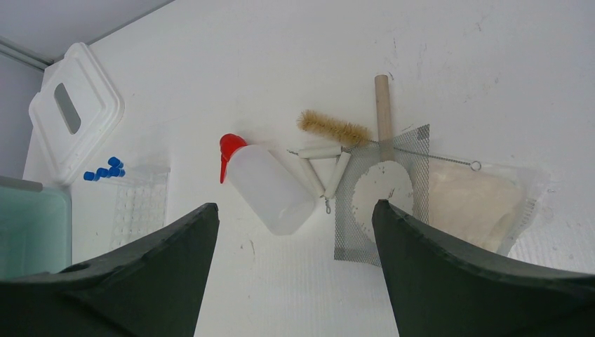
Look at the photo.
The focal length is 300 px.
Turn the image upside down: which of the wooden handle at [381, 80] or the white squeeze bottle at [279, 200] would now appear lower? the wooden handle
If your gaze crosses the photo side to side and lands on the wooden handle earlier than the white squeeze bottle at [279, 200], which edge is it heading toward, right or left? left
In a sideways sweep starting at the far left edge of the camera view, does the gripper line up with the wooden handle after or before its current spot? after
